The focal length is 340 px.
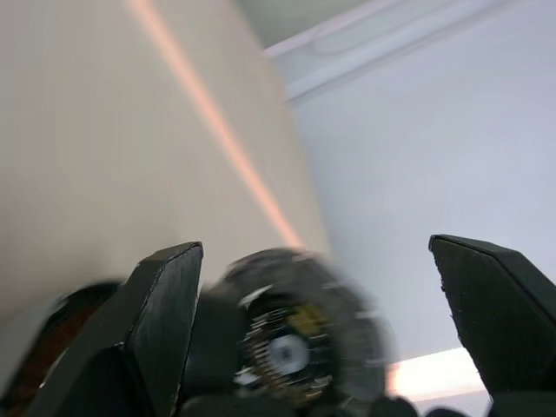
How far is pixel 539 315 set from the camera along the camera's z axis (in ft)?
0.207

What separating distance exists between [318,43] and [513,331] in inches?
40.27

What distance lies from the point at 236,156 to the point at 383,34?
2.361 feet

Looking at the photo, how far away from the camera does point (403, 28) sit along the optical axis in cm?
91.2

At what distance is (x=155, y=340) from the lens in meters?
0.069

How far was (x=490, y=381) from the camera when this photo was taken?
77 millimetres

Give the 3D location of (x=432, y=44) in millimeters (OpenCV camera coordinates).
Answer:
(403, -435, 890)

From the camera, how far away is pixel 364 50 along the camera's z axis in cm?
93.4

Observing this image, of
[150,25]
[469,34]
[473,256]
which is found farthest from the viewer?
[469,34]

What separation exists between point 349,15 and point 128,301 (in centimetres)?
106.2

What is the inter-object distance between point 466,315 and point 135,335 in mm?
77

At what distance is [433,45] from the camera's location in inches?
34.98

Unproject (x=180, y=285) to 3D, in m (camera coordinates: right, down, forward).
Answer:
(-0.025, 0.019, 0.087)

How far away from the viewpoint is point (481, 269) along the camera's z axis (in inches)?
3.13

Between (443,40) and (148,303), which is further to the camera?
(443,40)

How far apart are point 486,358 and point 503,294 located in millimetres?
17

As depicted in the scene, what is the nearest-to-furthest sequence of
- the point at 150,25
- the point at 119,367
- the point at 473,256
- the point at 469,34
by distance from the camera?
the point at 119,367
the point at 473,256
the point at 150,25
the point at 469,34

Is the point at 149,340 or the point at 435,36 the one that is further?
the point at 435,36

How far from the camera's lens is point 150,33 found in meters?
0.321

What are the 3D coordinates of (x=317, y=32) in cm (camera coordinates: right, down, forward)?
(11.0, -50.2, 95.9)

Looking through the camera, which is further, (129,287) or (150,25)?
(150,25)

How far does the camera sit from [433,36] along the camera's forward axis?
89.4cm

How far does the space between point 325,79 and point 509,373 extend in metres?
0.980
